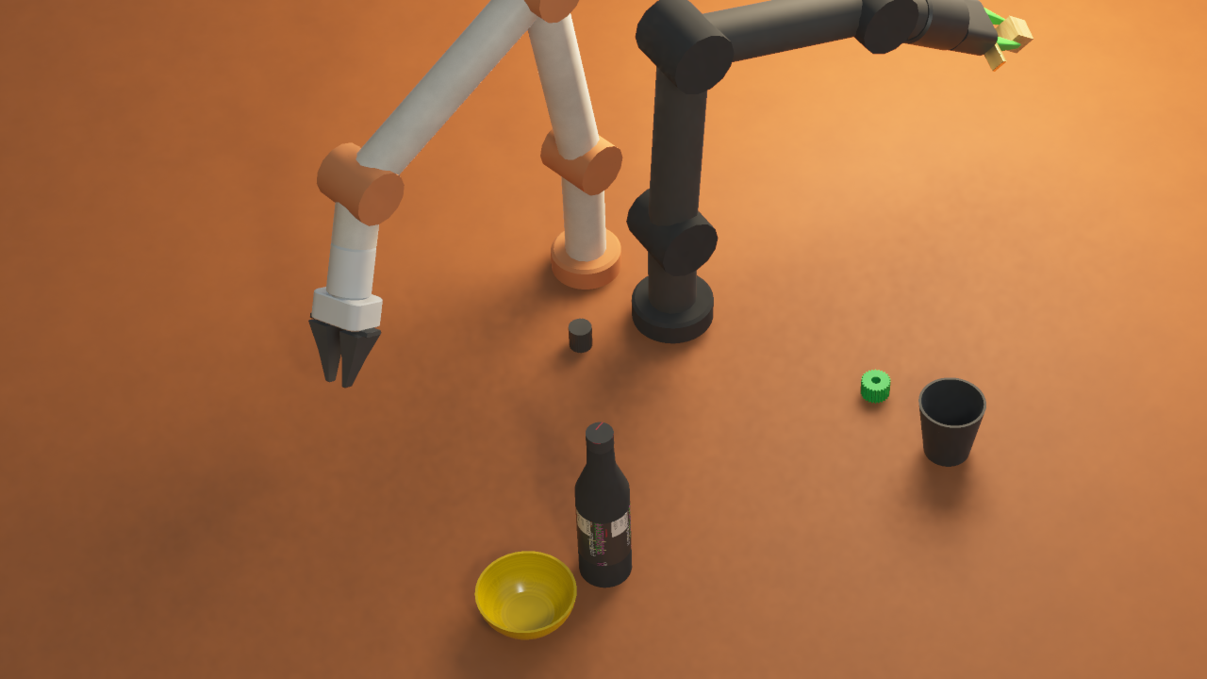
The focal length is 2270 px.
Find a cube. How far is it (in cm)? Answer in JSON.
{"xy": [1015, 32], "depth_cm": 281.4}
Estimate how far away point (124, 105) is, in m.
3.140
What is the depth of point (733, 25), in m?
2.526
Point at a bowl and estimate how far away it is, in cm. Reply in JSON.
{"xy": [525, 594], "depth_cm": 253.8}
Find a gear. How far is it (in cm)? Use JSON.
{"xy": [875, 386], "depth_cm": 271.3}
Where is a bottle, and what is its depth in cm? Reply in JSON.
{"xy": [603, 512], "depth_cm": 245.0}
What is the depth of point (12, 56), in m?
3.220
